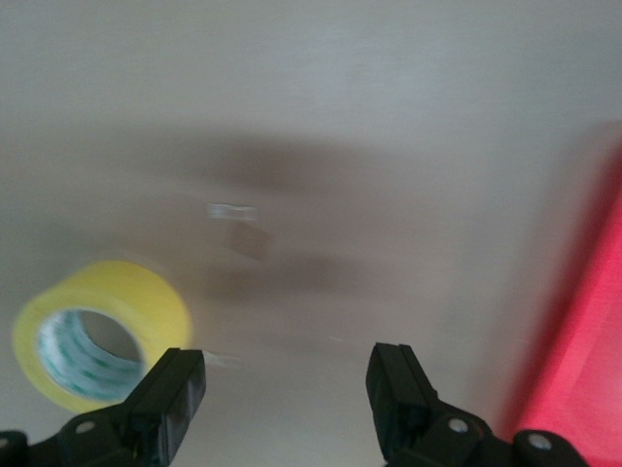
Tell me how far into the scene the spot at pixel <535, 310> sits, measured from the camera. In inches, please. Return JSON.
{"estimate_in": 11.6}
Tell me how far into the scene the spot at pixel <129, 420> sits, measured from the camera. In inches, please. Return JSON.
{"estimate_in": 4.2}
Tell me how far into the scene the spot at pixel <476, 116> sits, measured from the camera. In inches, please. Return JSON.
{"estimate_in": 9.9}
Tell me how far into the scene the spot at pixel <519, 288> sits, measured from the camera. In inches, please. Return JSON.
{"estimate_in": 11.3}
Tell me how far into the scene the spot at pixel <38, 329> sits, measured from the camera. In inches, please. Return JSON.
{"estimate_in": 10.1}
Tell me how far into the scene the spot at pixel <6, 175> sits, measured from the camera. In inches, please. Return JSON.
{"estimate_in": 10.7}
